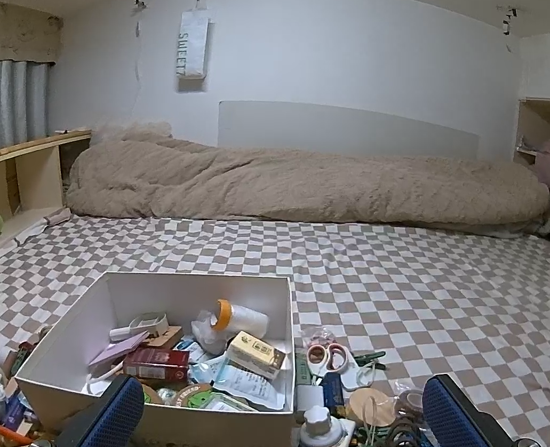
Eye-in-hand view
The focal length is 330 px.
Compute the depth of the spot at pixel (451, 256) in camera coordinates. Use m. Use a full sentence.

The distance between the lens and the spot at pixel (451, 256) is 0.870 m.

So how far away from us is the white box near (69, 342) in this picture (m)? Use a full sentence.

Seen from the camera, the white box near (69, 342) lies at a depth of 0.367 m.

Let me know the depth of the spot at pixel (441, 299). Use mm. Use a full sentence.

The spot at pixel (441, 299) sits 646 mm from the camera.

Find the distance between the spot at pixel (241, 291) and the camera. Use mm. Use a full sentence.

Seen from the camera, the spot at pixel (241, 291) lies at a depth of 490 mm.

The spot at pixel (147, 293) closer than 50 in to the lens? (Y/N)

Y

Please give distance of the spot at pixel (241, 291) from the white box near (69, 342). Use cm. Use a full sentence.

Measured in 3D, the distance from the spot at pixel (241, 291) to the white box near (69, 342) is 27.0 cm.

